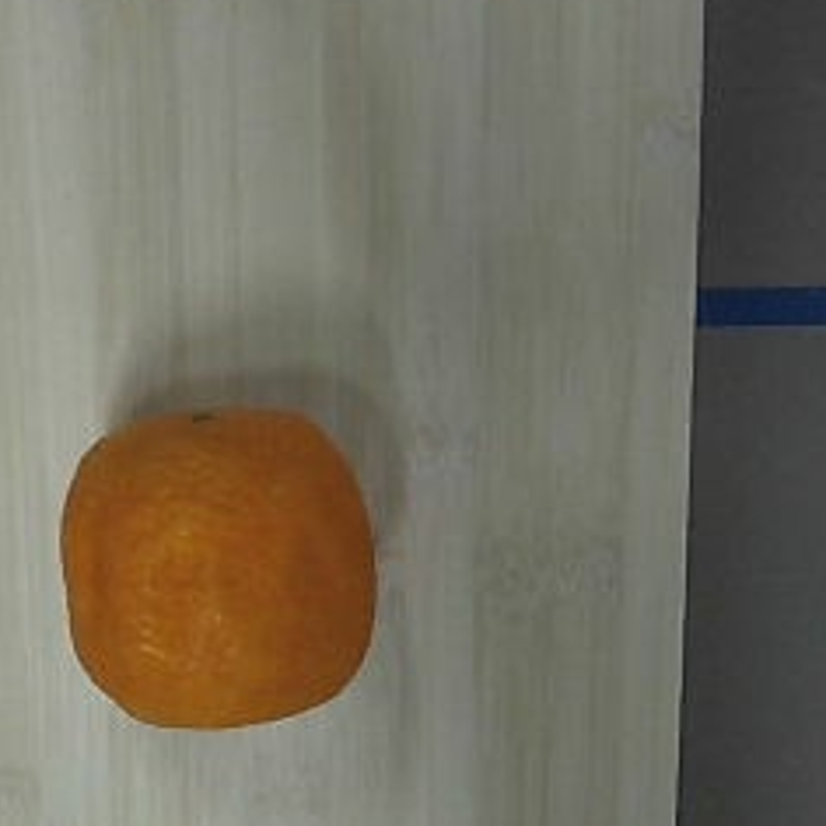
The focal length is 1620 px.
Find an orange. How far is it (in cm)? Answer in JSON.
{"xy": [215, 544], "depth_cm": 34.2}
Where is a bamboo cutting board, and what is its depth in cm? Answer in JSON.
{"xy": [54, 176], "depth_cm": 38.9}
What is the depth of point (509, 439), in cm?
40.6
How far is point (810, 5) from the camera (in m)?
0.40
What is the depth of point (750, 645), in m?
0.44
